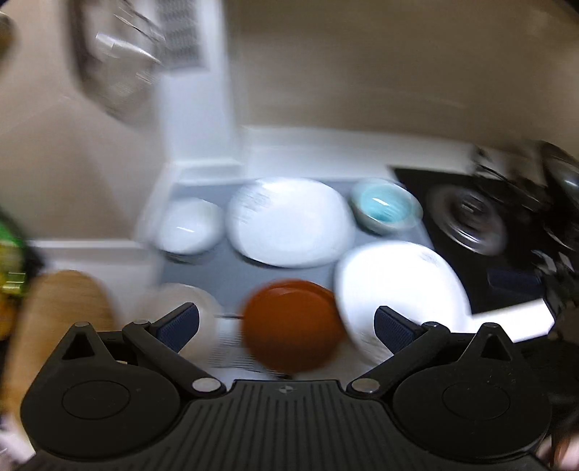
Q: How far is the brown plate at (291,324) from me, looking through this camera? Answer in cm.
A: 36.5 cm
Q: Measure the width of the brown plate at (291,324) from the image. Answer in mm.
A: 141 mm
